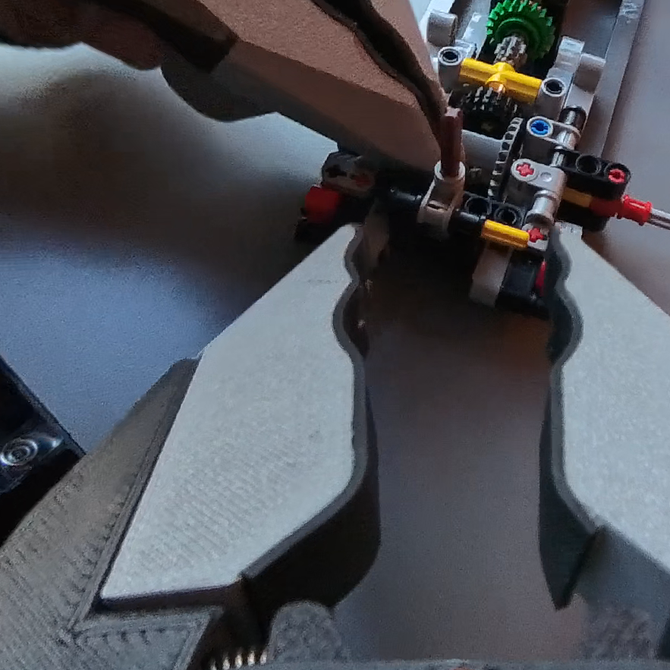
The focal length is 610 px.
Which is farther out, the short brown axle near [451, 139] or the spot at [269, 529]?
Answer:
the short brown axle near [451, 139]
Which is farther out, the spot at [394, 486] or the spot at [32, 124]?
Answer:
the spot at [32, 124]
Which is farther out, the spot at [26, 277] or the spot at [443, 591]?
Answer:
the spot at [26, 277]
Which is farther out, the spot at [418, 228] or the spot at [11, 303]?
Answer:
the spot at [11, 303]
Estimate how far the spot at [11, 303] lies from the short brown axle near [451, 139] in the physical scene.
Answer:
~12.9 centimetres
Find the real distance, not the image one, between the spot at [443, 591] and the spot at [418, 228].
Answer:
~8.9 centimetres
